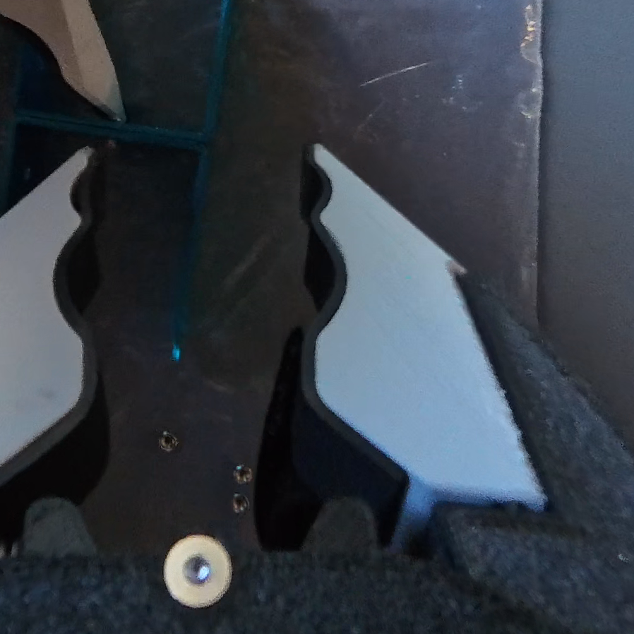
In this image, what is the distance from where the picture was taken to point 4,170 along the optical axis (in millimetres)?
159

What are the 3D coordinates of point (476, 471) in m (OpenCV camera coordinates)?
(0.017, 0.016, 0.073)

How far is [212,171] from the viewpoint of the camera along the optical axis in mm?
171

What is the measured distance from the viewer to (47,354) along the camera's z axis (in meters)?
0.075

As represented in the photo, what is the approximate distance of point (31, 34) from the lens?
0.117 metres

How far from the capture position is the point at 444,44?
171 mm

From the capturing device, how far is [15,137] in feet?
0.508

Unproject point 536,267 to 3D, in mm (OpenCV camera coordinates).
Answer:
(65, -17, 190)

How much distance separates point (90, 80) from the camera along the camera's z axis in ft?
0.432

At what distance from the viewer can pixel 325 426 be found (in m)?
0.075

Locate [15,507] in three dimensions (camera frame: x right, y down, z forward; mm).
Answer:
(-35, 22, 65)

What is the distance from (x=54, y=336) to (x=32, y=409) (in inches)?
0.48

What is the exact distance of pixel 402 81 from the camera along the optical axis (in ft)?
0.565
